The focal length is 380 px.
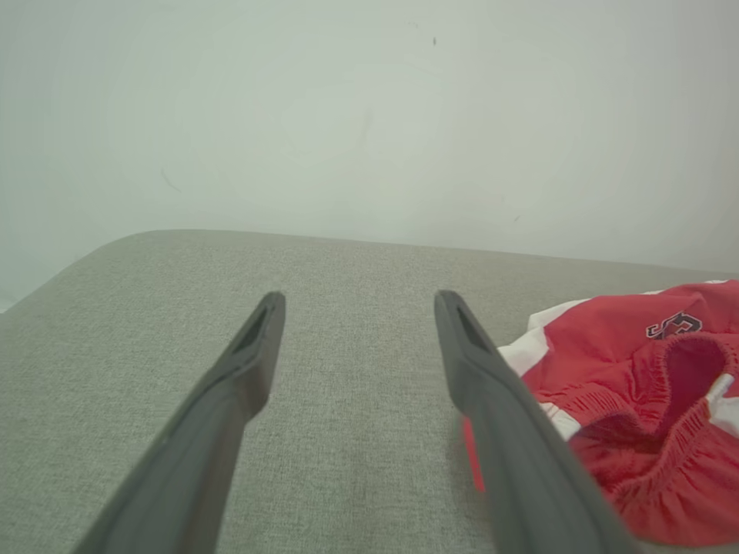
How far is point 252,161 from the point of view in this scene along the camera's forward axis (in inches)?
23.63

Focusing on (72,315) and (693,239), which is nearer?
(72,315)

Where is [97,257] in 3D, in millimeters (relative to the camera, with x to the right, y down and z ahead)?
(-312, -23, 412)

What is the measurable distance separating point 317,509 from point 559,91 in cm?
63.3

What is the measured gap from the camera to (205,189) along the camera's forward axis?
2.024 feet

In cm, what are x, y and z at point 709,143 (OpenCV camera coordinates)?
(54.7, -21.5, 60.1)

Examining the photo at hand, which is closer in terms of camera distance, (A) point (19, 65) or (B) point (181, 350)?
(B) point (181, 350)

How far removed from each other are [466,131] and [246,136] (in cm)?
34.2

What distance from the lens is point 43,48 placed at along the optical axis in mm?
521

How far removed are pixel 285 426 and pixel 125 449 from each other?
0.090 meters

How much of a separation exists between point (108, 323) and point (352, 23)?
0.494 meters

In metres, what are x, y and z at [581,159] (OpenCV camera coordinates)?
(0.341, -0.189, 0.611)

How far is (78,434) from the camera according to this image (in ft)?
0.665

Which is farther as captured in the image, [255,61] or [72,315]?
[255,61]

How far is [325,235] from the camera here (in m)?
0.655

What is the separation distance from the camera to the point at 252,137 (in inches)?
23.00

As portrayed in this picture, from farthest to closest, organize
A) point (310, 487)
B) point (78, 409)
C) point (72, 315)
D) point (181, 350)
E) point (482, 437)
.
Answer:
point (72, 315) → point (181, 350) → point (78, 409) → point (310, 487) → point (482, 437)

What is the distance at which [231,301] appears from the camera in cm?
32.9

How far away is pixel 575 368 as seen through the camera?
0.260 m

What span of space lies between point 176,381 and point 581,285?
40.1 centimetres

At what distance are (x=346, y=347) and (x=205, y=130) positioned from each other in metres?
0.474

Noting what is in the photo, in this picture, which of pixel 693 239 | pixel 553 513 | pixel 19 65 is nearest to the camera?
pixel 553 513

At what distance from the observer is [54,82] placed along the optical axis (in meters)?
0.540
